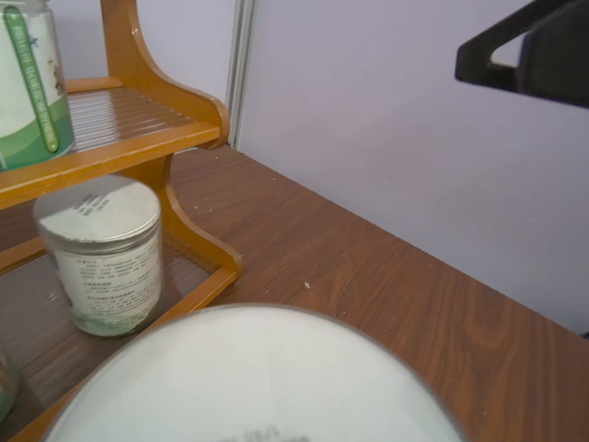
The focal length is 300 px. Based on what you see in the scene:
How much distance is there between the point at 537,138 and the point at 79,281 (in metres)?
0.55

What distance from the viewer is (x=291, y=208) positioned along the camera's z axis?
50.7 centimetres

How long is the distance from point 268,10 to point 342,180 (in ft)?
1.05

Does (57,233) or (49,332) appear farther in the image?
(49,332)

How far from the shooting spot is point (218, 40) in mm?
588

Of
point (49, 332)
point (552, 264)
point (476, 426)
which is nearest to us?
point (49, 332)

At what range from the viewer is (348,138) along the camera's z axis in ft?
1.91

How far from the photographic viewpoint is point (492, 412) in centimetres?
30.4

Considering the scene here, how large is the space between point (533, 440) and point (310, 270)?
26.0 centimetres

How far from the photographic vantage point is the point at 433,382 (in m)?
0.31

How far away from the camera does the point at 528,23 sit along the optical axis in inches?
6.66

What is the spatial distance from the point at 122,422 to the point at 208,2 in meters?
0.63

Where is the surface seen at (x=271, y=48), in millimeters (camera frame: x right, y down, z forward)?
(-51, -303, 608)

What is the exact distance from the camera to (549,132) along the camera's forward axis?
0.45m

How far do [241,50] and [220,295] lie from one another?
500 millimetres

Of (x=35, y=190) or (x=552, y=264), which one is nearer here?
(x=35, y=190)

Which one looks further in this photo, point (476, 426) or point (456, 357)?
point (456, 357)

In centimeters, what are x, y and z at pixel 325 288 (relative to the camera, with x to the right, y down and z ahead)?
(3.6, 8.1, 37.5)

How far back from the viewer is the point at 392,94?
529 mm

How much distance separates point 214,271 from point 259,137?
42.9 cm

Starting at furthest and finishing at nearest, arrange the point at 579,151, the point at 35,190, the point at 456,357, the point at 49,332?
1. the point at 579,151
2. the point at 456,357
3. the point at 49,332
4. the point at 35,190

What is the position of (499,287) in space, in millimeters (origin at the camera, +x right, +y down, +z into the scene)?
(319, 102, 522)

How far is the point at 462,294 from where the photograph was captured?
444mm
